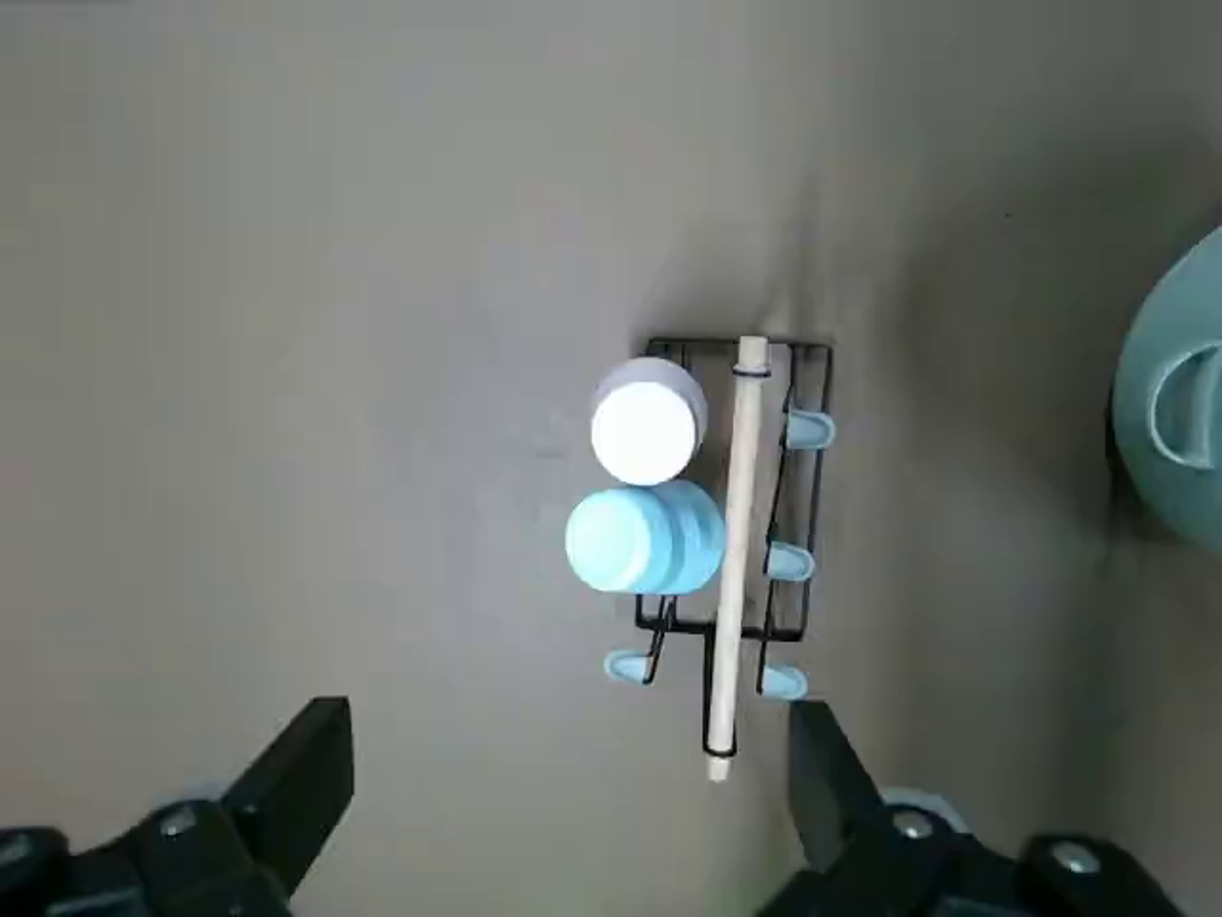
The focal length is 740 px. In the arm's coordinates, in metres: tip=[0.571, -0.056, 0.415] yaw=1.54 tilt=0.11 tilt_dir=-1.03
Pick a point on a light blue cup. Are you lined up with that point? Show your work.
Light blue cup: at (634, 539)
Spot straight below the gripper: (651, 477)
Error right in the image ≈ -0.009 m
Error up in the image ≈ -0.035 m
Image right, in the arm's axes = (cos(yaw), sin(yaw)) = (cos(1.54), sin(1.54)) = (0.031, 1.000)
Image up, in the arm's axes = (-sin(yaw), cos(yaw)) = (-1.000, 0.031)
Move = error right × image right + error up × image up = -0.009 × (0.031, 1.000) + (-0.035) × (-1.000, 0.031) = (0.035, -0.010) m
New position = tip + move = (0.571, -0.056) + (0.035, -0.010) = (0.606, -0.066) m
Distance to move = √(0.035² + (-0.010)²) = 0.036 m
Lined up (within 0.02 m)? 0.036 ≥ 0.02, so no
